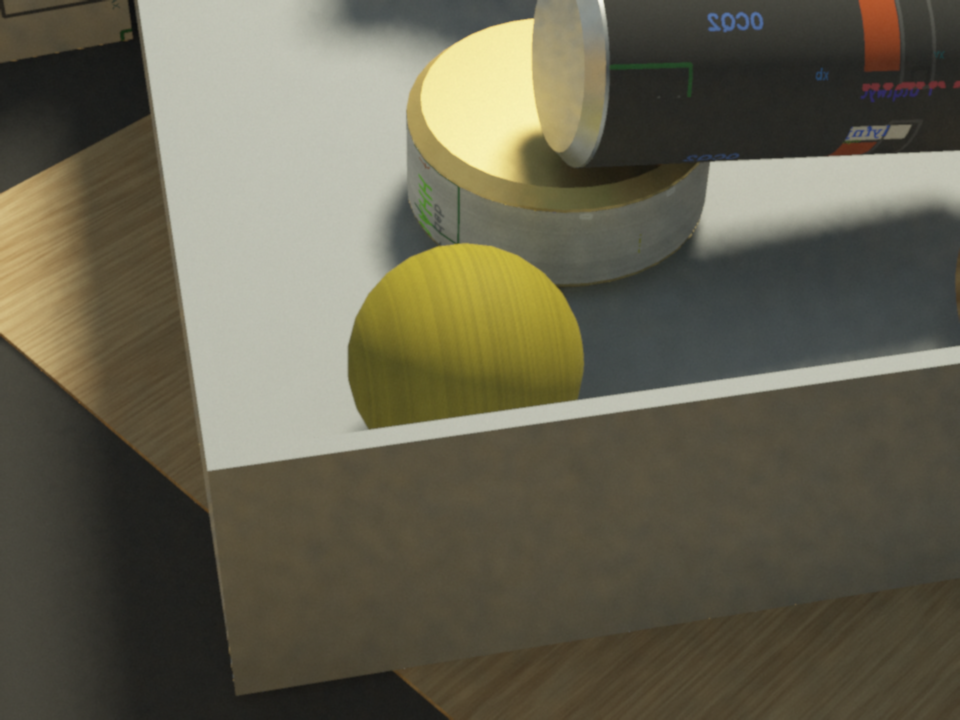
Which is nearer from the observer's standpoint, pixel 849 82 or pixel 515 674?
pixel 515 674

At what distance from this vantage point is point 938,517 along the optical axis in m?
0.43

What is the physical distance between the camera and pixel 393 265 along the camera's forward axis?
0.53 meters

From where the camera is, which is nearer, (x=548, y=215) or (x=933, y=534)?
(x=933, y=534)

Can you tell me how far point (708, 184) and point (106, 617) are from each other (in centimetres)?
21.8

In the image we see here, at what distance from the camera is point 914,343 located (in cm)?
50.6

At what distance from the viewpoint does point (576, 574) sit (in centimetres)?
42.1

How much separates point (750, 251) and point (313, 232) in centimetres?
12.2

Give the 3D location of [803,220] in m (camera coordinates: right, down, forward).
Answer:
(0.092, -0.040, 0.542)

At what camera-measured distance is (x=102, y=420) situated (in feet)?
1.60

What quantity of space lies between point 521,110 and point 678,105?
64 millimetres

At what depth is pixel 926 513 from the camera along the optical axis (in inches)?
17.04

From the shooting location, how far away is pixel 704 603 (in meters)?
0.44

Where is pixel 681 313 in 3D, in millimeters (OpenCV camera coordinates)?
(54, -13, 513)

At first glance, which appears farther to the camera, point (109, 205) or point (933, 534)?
point (109, 205)

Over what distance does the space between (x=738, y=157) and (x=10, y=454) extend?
0.655ft

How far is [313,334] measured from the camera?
50.5 centimetres
